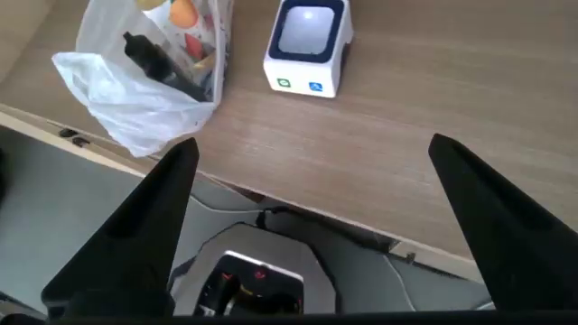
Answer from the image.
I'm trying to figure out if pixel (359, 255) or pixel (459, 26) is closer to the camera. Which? pixel (459, 26)
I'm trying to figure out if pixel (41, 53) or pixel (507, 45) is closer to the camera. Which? pixel (507, 45)
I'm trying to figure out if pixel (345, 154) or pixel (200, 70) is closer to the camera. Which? pixel (345, 154)
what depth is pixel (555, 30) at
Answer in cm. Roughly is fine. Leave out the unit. 37
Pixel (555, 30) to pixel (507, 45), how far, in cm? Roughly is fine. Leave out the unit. 6
